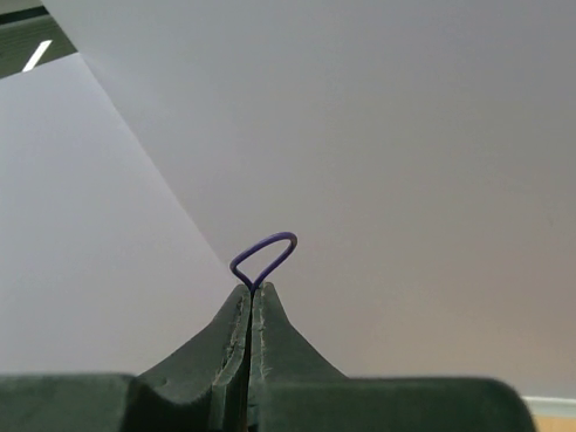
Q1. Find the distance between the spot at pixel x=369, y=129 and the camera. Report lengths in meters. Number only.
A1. 0.679

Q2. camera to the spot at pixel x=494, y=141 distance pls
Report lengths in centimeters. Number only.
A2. 59.7

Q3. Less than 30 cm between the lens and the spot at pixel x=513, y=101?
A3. No

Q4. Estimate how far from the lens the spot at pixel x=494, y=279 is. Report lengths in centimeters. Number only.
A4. 69.7

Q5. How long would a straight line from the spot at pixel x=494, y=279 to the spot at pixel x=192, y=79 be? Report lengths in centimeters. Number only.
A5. 59.2

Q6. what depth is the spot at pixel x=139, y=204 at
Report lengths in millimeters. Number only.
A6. 909

